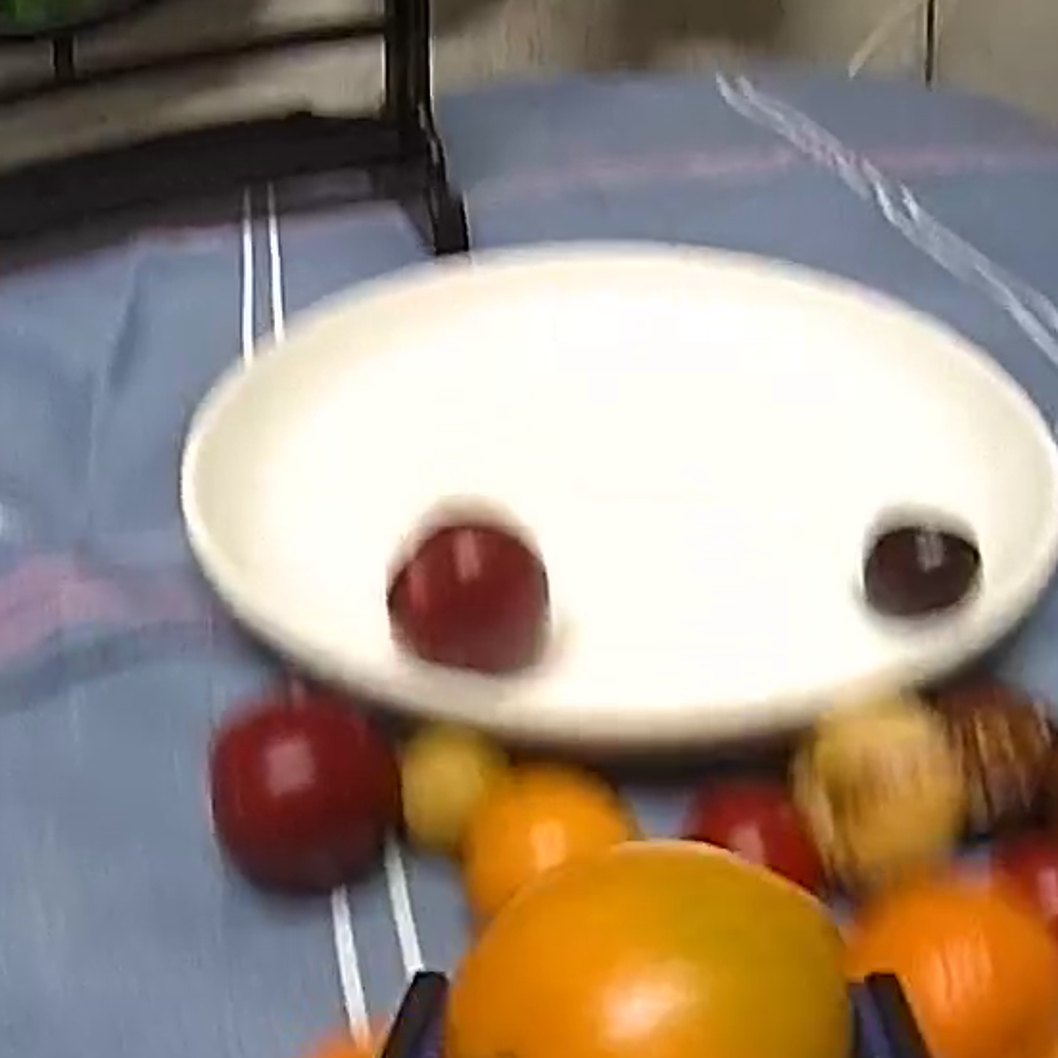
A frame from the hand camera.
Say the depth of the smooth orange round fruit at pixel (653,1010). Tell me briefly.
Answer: Its depth is about 9.5 cm.
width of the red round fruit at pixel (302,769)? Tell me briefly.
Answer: Something like 3.9 cm.
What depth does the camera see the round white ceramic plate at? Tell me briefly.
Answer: Estimated at 38.2 cm.
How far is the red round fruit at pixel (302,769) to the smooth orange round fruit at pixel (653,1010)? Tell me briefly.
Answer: Around 15.3 cm, point to point.
